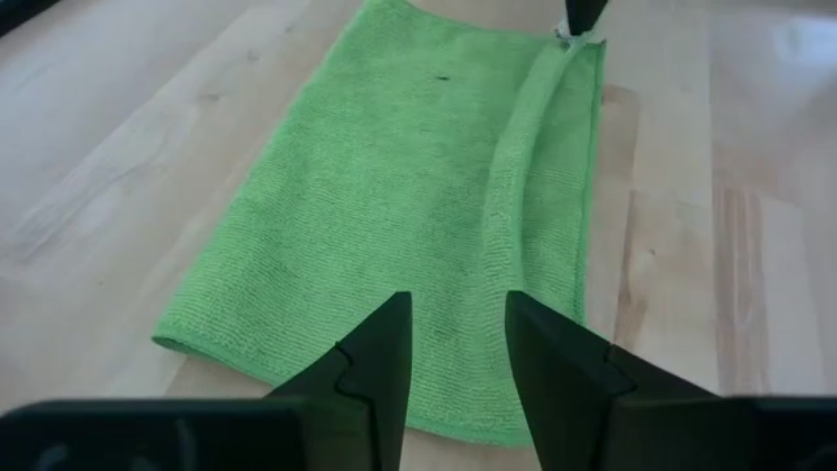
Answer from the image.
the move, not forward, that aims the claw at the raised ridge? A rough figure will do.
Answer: right: 44 millimeters, up: 9 millimeters
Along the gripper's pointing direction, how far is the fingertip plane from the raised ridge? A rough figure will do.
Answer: 150 millimeters
